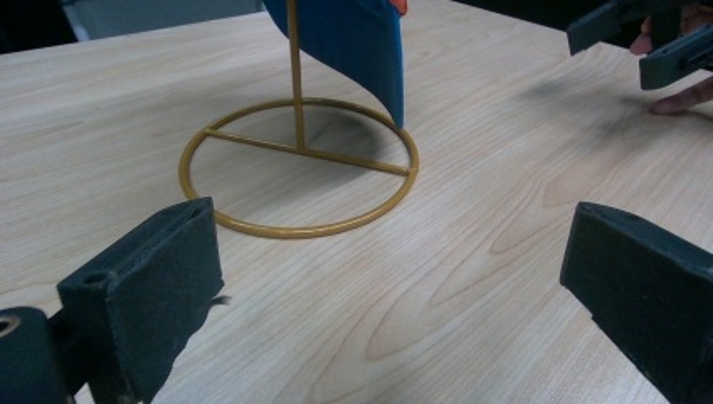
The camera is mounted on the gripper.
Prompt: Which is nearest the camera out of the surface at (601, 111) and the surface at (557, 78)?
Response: The surface at (601, 111)

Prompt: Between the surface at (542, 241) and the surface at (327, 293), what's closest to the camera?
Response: The surface at (327, 293)

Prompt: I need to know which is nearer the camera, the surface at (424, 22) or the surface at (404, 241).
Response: The surface at (404, 241)

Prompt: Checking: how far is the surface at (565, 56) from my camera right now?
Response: 433 mm

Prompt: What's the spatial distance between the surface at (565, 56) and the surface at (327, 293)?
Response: 431 mm

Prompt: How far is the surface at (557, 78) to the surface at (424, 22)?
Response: 217 mm

